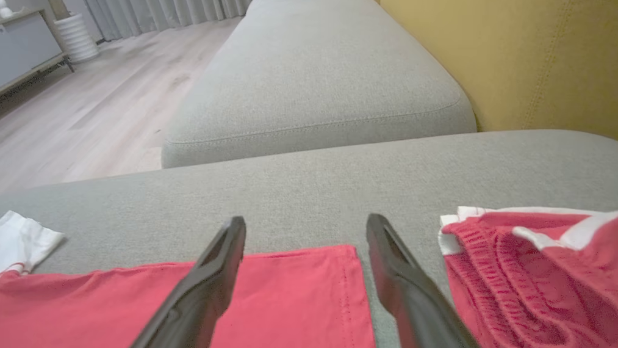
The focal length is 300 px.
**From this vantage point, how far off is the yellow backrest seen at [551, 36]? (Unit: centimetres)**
Approximately 37.8 cm.

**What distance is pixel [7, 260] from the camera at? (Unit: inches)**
Approximately 10.1 in.

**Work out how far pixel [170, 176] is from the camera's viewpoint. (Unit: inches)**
Approximately 14.2 in.

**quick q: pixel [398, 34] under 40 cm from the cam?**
No.

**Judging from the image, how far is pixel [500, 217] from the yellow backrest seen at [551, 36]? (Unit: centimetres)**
Approximately 32.1 cm.

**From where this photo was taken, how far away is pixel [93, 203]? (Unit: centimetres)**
Approximately 32.5 cm.

